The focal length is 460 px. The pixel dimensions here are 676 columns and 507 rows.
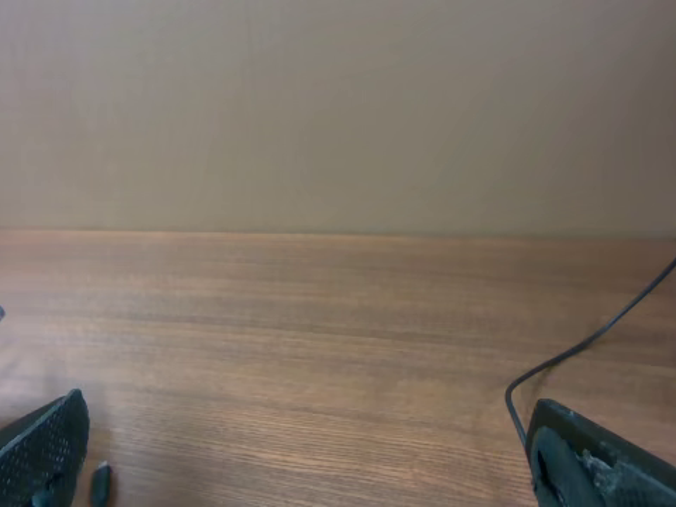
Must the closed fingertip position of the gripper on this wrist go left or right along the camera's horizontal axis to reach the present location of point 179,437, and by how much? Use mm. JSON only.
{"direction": "left", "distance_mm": 108}

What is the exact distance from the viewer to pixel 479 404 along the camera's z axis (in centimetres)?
34.1

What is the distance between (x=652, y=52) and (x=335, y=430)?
497 millimetres

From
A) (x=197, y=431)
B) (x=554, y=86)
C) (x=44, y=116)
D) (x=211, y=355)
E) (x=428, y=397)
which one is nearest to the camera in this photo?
(x=197, y=431)

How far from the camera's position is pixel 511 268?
0.525 m

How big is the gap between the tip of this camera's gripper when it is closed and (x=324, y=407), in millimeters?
262

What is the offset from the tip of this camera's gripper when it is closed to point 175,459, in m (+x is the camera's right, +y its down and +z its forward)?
(-0.105, 0.106, 0.210)

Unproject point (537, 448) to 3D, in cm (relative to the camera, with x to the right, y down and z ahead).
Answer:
(4.0, 3.9, 9.4)

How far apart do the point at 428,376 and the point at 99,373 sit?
28.3cm

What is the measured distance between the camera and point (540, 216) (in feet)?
1.927

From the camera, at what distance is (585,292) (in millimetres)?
472

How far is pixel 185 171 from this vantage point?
63.3 centimetres

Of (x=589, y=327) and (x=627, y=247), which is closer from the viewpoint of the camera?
(x=589, y=327)

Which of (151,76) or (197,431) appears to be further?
(151,76)

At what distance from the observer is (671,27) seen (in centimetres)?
47.9

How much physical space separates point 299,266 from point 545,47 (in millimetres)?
364

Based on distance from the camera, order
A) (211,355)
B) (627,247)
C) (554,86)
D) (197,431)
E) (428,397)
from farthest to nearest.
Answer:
1. (627,247)
2. (554,86)
3. (211,355)
4. (428,397)
5. (197,431)

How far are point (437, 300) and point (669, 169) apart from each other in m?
0.319

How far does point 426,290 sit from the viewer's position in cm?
48.9

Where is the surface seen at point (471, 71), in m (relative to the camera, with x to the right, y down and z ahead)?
(0.149, -0.206, 0.523)

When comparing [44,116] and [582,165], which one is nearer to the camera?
[582,165]

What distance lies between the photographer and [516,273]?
0.511 meters

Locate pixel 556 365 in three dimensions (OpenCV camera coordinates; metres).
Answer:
(0.175, 0.090, 0.376)

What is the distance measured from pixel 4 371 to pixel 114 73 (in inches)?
15.53

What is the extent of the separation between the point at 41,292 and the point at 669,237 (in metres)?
0.761

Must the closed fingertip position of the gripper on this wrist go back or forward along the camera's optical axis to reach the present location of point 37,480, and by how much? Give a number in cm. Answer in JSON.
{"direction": "back", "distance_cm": 1.9}

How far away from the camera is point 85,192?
26.56 inches
